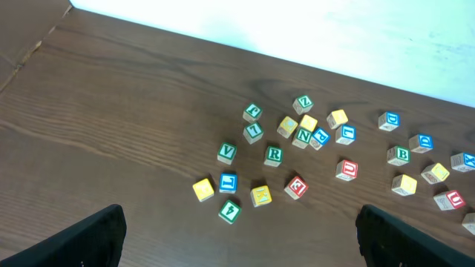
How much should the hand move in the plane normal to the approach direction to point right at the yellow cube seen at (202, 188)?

left by 2.6 inches / down by 8.2 inches

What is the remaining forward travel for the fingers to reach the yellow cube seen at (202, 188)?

approximately 11.0 inches

